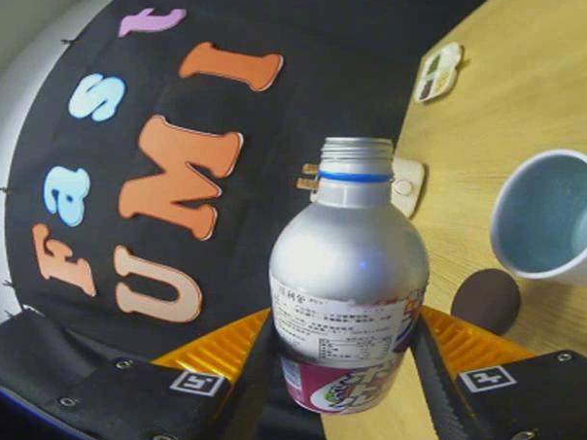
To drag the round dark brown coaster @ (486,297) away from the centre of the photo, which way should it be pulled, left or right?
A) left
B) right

B

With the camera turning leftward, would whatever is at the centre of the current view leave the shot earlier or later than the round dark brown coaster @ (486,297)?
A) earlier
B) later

B

